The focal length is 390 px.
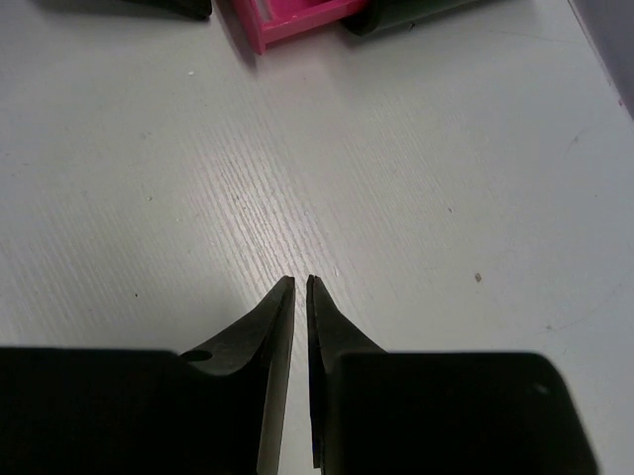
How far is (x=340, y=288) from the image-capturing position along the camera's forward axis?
0.264 metres

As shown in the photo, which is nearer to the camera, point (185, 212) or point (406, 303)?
point (185, 212)

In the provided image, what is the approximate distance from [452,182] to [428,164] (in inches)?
0.93

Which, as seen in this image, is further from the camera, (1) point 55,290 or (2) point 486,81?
(2) point 486,81

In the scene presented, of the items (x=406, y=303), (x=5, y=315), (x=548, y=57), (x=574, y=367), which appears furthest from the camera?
(x=548, y=57)

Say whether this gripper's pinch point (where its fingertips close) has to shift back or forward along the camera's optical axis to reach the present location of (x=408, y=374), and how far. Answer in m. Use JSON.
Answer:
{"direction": "back", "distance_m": 0.116}

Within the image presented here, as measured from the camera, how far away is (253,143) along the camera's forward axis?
26.3cm

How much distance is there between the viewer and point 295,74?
27.8 cm

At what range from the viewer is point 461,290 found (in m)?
0.287

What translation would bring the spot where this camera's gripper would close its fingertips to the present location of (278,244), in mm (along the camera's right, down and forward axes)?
(-19, -16, 109)

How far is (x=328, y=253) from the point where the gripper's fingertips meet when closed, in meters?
0.118

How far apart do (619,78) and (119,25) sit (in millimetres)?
429

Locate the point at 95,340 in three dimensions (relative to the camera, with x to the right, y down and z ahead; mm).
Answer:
(-129, 57, 223)

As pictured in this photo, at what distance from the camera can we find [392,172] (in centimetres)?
28.6

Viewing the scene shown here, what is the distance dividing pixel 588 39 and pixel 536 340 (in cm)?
28.6

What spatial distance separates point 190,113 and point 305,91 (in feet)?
0.269

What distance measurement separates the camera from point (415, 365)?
0.113ft

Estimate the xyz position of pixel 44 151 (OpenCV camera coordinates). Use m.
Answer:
(-0.164, -0.055, 0.230)

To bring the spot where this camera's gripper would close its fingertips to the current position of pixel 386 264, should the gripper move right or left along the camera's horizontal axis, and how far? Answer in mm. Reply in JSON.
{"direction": "right", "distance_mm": 56}

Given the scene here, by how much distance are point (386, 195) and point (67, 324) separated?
219 mm

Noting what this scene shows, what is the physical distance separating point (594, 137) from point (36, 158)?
1.421 feet

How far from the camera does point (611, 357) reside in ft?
1.032

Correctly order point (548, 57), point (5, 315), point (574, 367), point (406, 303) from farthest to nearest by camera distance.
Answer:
point (548, 57), point (574, 367), point (406, 303), point (5, 315)

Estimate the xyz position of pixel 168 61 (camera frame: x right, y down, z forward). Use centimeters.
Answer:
(-9.9, -12.1, 25.7)

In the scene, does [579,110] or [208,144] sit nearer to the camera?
[208,144]

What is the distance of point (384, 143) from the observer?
0.288 meters

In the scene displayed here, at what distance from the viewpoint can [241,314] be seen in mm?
246
